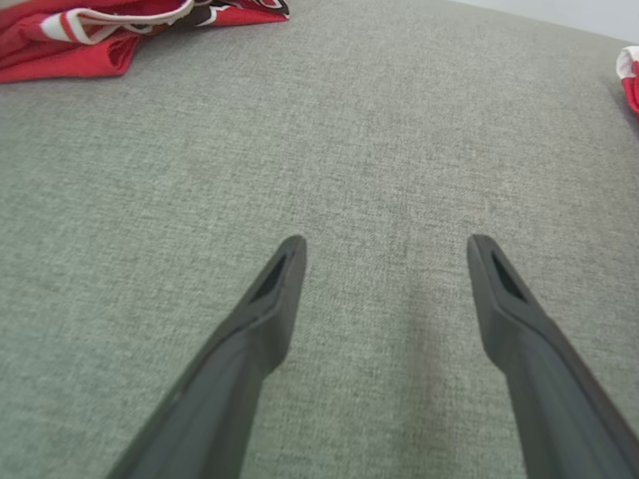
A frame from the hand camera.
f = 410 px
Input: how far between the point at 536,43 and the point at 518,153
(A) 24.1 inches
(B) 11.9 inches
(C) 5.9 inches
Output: C
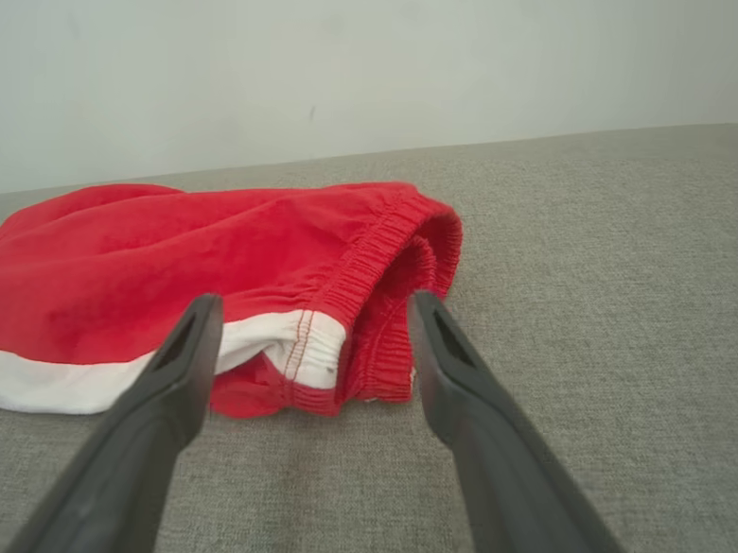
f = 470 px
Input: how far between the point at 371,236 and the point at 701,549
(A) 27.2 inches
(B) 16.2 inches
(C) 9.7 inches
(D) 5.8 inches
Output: D
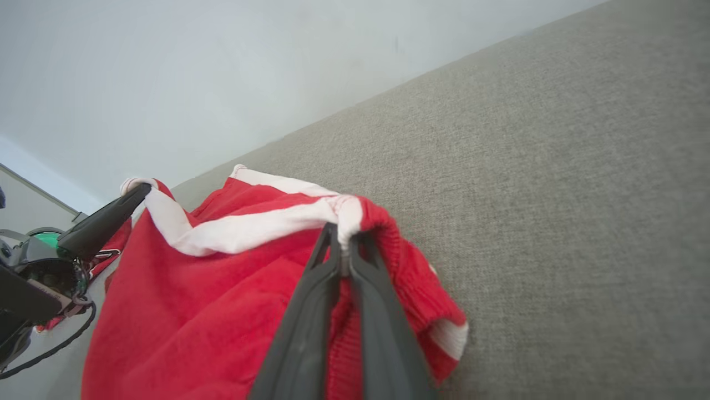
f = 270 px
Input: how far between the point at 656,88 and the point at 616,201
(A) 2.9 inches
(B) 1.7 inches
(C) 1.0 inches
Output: A
